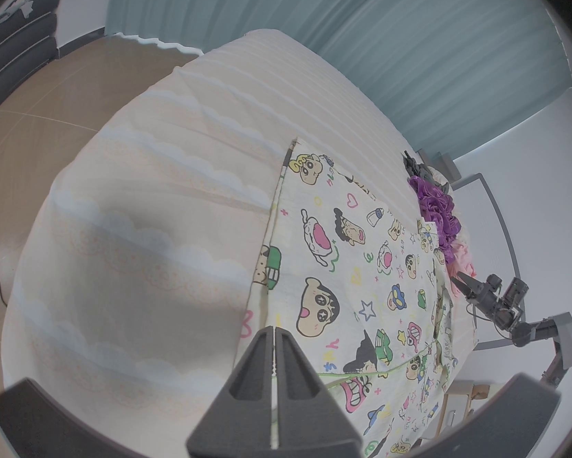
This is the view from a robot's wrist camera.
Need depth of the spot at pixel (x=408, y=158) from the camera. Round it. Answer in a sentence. The range from the camera to the spot at pixel (x=408, y=158) is 65 centimeters.
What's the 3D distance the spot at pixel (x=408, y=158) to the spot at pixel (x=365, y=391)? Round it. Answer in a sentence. The spot at pixel (x=408, y=158) and the spot at pixel (x=365, y=391) sit about 82 centimeters from each other.
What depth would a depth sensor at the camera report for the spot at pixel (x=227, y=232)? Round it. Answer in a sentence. Measured from the camera, the spot at pixel (x=227, y=232) is 13 centimeters away.
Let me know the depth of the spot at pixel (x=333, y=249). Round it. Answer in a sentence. The estimated depth of the spot at pixel (x=333, y=249) from the camera is 19 centimeters.
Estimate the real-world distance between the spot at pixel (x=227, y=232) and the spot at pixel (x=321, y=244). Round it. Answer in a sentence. As the crow flies, the spot at pixel (x=227, y=232) to the spot at pixel (x=321, y=244) is 10 centimeters.
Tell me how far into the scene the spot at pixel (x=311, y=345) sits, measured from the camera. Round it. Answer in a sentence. The estimated depth of the spot at pixel (x=311, y=345) from the camera is 12 centimeters.
